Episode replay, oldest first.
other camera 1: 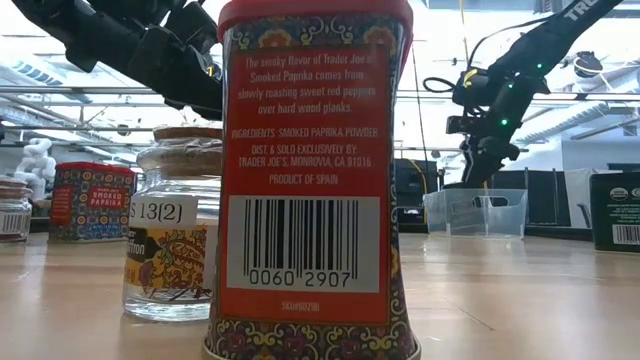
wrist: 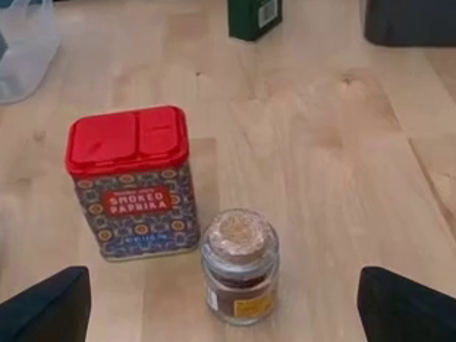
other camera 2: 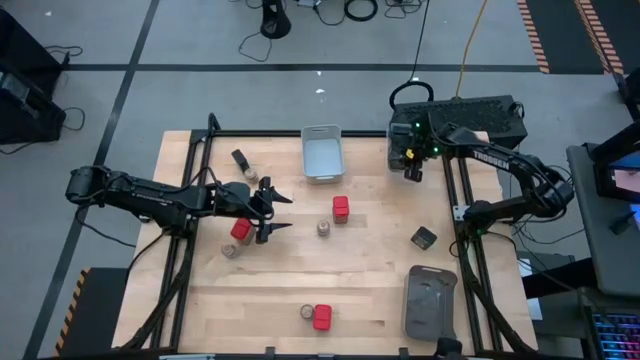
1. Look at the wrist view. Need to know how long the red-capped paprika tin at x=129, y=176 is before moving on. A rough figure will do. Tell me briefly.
around 0.09 m
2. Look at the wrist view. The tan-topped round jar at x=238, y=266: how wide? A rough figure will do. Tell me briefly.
I'd estimate 0.04 m.
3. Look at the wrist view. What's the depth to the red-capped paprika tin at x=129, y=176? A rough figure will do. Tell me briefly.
I'd say 0.25 m.
